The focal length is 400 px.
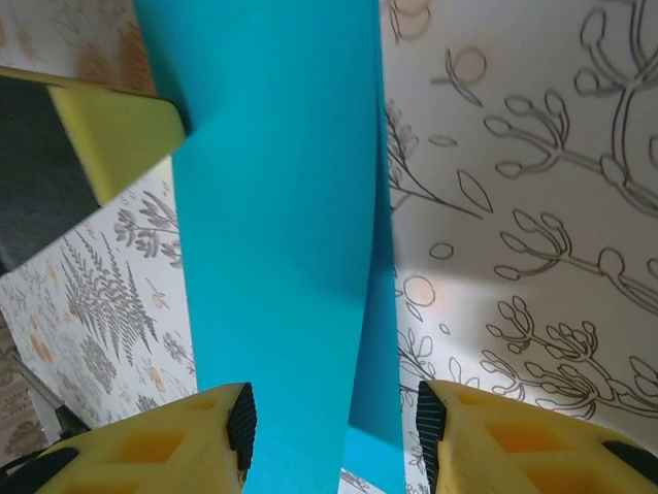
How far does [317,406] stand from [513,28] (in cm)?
13.3

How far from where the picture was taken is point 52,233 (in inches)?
4.77

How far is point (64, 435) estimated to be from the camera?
18.74 inches

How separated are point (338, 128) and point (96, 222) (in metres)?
0.191

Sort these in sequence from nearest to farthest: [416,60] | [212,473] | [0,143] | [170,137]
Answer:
1. [212,473]
2. [416,60]
3. [0,143]
4. [170,137]

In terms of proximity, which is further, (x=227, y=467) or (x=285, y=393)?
(x=285, y=393)

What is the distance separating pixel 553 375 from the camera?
9.1cm

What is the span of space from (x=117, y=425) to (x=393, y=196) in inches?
3.01

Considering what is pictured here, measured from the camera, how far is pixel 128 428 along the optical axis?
69 millimetres

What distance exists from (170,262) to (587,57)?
0.177 meters

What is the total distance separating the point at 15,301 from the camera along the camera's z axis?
482mm

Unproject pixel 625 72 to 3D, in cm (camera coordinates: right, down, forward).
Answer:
(5.0, -2.9, 6.6)

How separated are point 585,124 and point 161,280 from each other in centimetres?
19.1

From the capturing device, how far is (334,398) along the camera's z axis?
143mm

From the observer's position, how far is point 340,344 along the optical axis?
13.2cm

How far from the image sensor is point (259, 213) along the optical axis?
0.137 metres

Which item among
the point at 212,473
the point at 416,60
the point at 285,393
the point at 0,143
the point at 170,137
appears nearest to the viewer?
the point at 212,473

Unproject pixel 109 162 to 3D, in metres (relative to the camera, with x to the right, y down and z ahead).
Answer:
(-0.066, -0.025, 0.120)

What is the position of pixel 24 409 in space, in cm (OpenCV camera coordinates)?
(-50.5, 27.0, 66.4)

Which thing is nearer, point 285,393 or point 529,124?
point 529,124

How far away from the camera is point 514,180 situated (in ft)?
0.271

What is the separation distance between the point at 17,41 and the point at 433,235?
26.2cm

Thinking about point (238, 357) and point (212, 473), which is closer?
point (212, 473)
